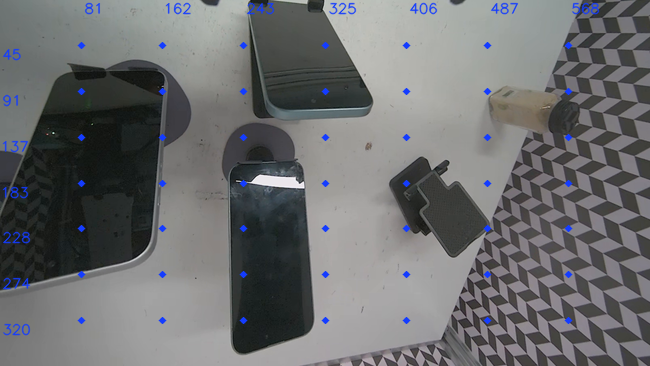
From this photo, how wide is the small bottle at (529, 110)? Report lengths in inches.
2.1 inches

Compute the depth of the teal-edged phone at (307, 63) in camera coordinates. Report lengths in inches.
7.6 inches

